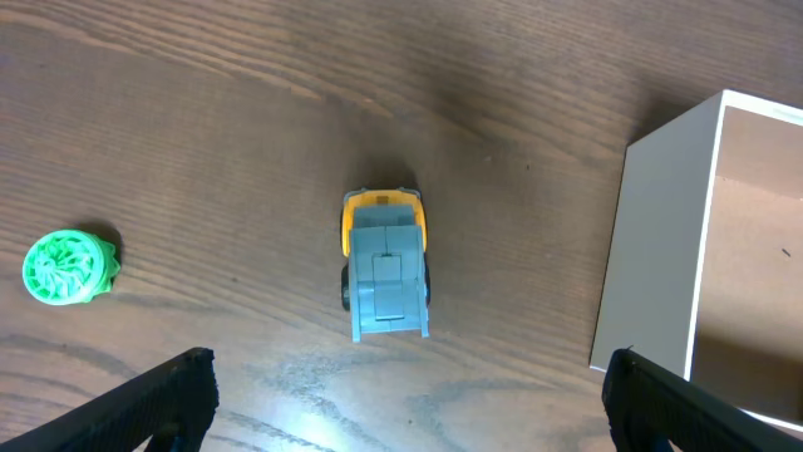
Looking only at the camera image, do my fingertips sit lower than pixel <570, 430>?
no
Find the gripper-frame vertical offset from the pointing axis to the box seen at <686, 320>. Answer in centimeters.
down 7.5 cm
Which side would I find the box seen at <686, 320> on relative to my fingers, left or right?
right
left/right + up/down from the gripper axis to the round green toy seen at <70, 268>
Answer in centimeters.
left 22.9 cm; down 7.5 cm
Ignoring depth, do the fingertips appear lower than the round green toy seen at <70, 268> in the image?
yes
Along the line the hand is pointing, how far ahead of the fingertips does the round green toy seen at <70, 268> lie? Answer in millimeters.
~165 mm
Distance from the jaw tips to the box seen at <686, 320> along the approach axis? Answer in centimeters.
~11.0 cm
